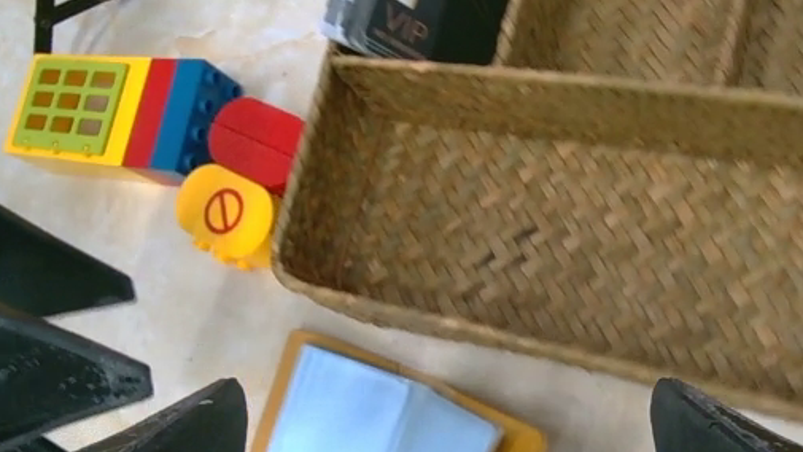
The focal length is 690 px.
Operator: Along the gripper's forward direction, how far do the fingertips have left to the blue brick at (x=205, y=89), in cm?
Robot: 24.3 cm from the fingertips.
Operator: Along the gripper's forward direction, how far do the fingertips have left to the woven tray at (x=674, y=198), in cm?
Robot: 14.5 cm from the fingertips.
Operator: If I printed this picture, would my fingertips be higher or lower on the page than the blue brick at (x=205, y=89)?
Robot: In the picture, the fingertips appear lower than the blue brick at (x=205, y=89).
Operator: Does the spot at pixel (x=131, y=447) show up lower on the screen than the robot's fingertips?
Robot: Yes.
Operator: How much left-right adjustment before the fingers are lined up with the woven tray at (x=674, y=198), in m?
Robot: 0.095 m right, approximately.
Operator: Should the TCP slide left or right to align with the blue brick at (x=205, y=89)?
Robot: I'd say left.
